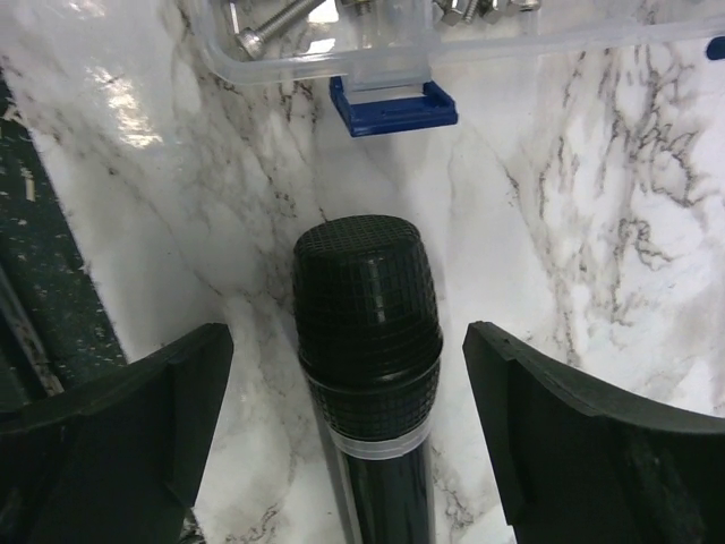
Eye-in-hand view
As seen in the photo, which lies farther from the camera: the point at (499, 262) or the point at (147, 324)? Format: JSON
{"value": "point at (499, 262)"}
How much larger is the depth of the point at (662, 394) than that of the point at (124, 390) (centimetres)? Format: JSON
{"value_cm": 12.9}
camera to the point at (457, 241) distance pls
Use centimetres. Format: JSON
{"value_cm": 16.2}
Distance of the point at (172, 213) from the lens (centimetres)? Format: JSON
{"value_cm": 13.6}
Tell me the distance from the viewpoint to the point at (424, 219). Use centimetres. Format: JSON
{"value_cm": 15.6}
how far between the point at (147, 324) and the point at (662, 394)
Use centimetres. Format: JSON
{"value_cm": 23.4}
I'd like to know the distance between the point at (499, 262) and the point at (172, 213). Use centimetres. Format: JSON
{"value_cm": 11.6}
